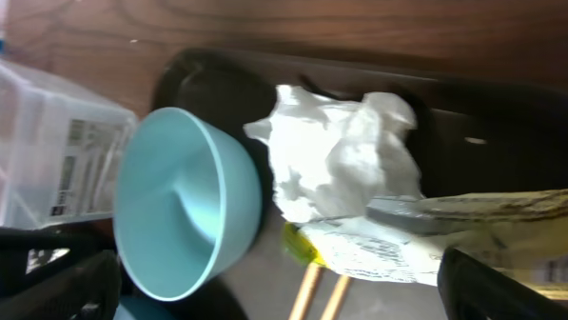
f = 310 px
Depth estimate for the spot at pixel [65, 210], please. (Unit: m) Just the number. 0.271
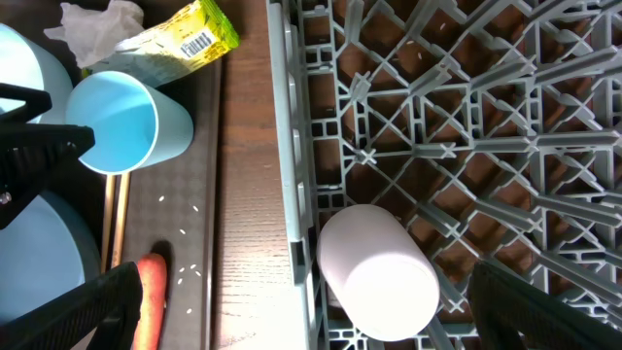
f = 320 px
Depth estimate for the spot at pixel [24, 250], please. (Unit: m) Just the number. 0.342
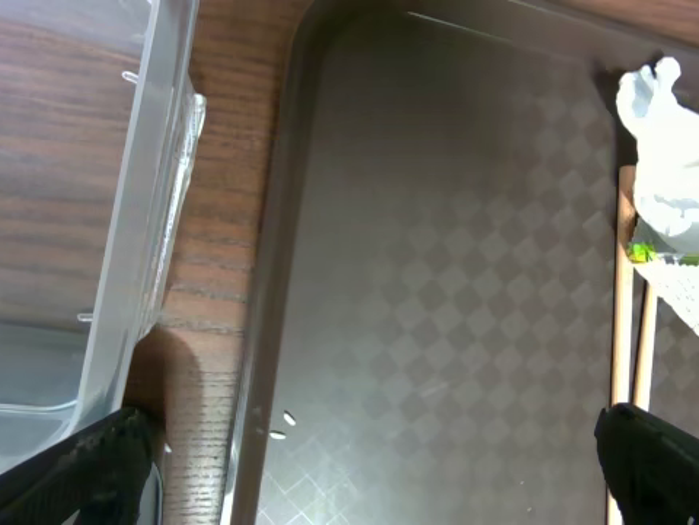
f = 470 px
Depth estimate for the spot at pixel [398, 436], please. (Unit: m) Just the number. 0.222
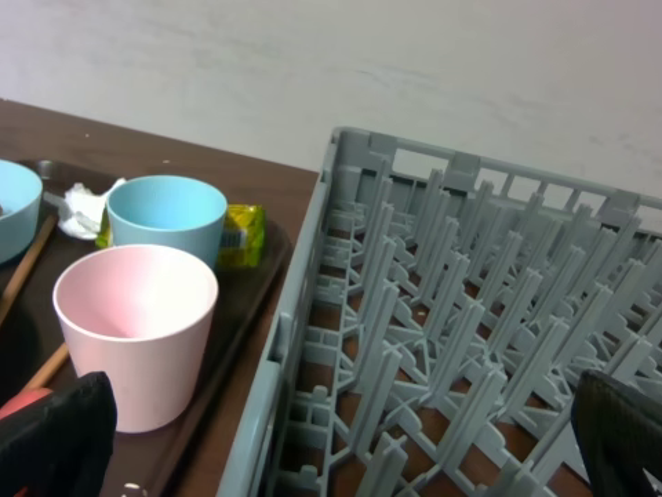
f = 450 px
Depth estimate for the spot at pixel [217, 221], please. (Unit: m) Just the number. 0.303
